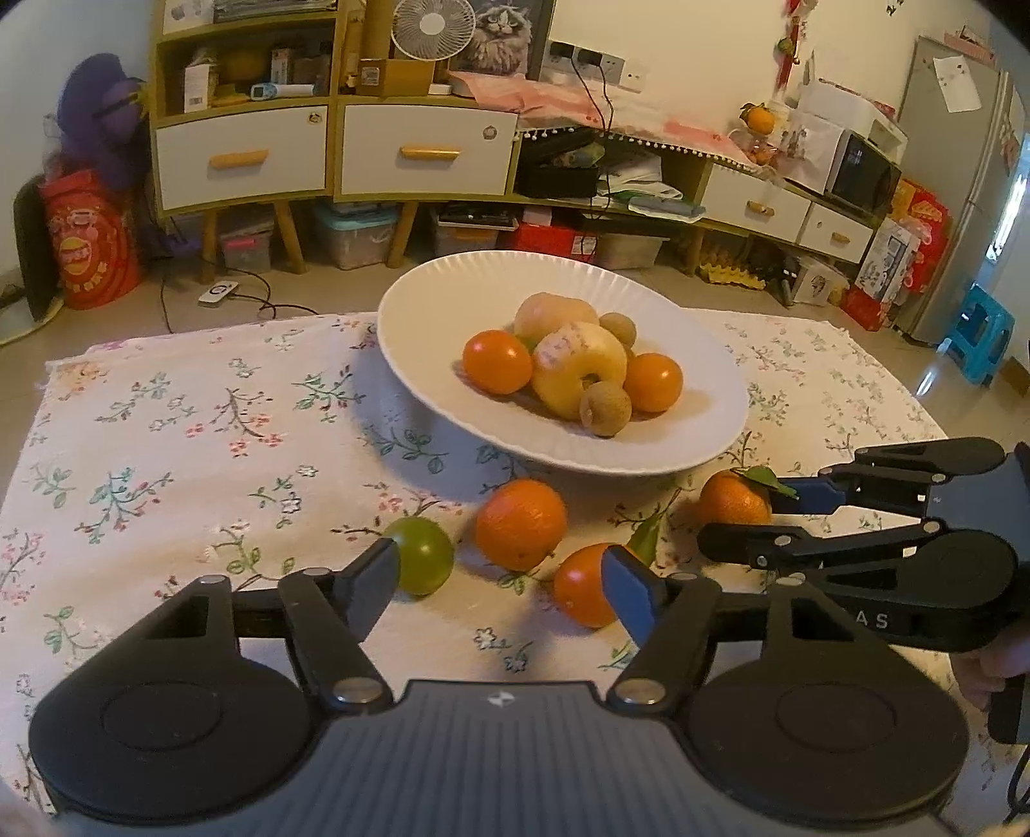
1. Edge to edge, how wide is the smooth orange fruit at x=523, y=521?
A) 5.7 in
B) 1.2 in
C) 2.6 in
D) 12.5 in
B
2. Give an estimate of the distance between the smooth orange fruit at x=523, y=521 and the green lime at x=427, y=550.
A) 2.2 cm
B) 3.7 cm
B
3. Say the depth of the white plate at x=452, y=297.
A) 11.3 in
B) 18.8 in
A
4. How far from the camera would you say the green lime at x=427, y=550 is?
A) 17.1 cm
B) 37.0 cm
A
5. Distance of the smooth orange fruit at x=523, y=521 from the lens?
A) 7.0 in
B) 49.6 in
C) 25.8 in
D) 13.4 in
A
